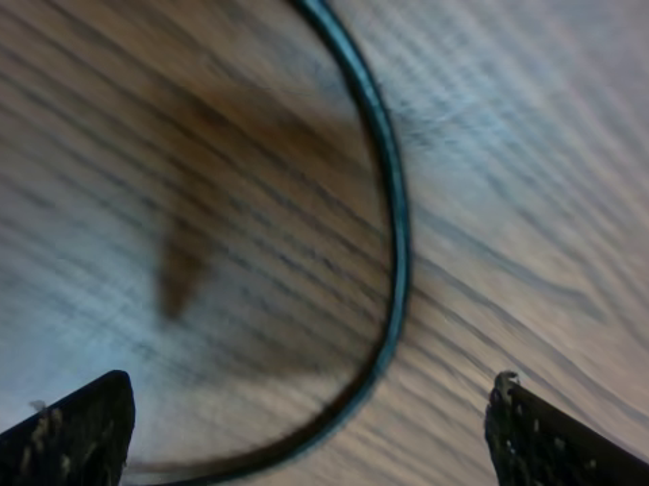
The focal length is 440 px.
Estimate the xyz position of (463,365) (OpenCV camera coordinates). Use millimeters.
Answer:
(40, 35, 128)

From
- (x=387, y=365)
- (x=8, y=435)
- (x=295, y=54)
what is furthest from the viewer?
(x=387, y=365)

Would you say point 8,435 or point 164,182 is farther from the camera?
point 164,182

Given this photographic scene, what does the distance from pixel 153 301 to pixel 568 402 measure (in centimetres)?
12.9

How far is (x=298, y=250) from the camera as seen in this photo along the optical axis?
0.346 feet

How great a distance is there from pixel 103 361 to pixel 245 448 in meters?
0.050

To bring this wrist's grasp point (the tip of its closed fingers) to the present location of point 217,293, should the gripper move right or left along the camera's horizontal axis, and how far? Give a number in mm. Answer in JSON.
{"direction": "left", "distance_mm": 24}

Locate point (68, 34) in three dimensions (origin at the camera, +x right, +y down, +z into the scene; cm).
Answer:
(-4.8, -3.9, 8.1)

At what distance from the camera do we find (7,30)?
0.079 metres

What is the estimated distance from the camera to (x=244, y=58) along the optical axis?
0.284 feet

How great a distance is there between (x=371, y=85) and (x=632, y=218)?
0.077 metres

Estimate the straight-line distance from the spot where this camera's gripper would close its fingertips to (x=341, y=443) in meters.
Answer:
0.050

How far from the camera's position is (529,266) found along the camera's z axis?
4.55 inches

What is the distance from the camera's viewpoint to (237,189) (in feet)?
0.320

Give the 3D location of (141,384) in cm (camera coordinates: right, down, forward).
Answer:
(-5.0, 3.8, 11.7)

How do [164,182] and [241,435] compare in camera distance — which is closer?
[164,182]

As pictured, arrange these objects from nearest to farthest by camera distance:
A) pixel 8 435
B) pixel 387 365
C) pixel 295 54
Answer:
pixel 8 435
pixel 295 54
pixel 387 365

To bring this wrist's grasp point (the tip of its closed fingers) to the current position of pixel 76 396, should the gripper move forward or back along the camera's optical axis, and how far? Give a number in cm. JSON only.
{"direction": "back", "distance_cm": 1.8}

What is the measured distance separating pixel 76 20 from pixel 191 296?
6.3 centimetres

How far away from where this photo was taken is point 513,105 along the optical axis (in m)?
0.097

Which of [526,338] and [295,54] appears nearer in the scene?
[295,54]

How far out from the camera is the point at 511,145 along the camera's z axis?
10.1cm

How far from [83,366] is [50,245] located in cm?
3.5

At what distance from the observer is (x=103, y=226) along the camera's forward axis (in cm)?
9.8

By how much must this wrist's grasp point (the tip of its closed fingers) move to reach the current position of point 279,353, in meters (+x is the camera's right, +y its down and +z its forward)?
(-0.010, -0.004, 0.023)

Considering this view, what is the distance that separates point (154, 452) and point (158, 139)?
94 mm

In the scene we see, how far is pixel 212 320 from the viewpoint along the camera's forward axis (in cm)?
11.1
